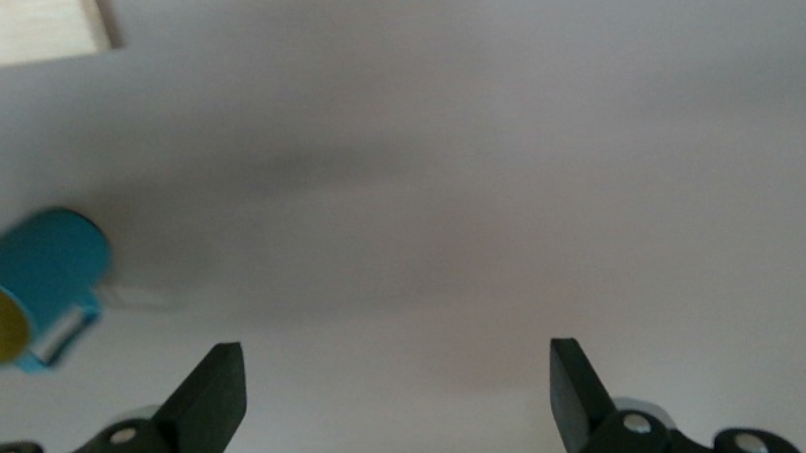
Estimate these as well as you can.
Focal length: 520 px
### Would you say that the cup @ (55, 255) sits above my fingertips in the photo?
Yes.

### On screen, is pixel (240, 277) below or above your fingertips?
In the photo, pixel (240, 277) is above the fingertips.

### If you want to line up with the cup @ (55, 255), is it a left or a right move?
Should be left.

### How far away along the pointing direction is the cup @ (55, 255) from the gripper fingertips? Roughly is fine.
23 centimetres or so.

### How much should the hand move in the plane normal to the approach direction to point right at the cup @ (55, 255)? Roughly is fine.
The gripper should go 27 centimetres to the left and 4 centimetres down.

